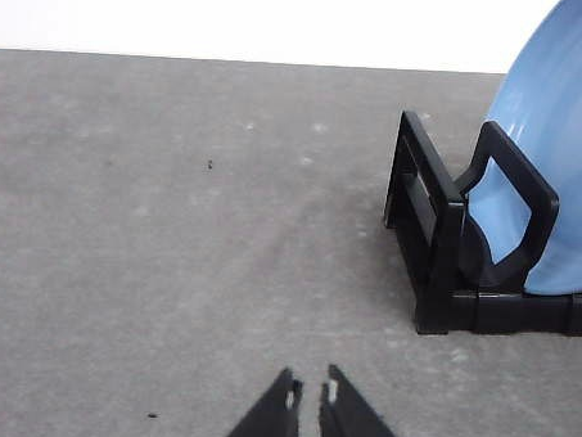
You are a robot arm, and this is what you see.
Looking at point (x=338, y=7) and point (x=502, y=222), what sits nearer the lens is point (x=502, y=222).
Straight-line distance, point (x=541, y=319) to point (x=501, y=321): 2.2cm.
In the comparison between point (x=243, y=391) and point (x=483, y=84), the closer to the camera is point (x=243, y=391).
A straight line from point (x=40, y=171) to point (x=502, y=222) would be 33.0cm long.
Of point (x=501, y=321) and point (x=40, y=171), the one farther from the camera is point (x=40, y=171).
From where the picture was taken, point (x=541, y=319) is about 30.8cm away.
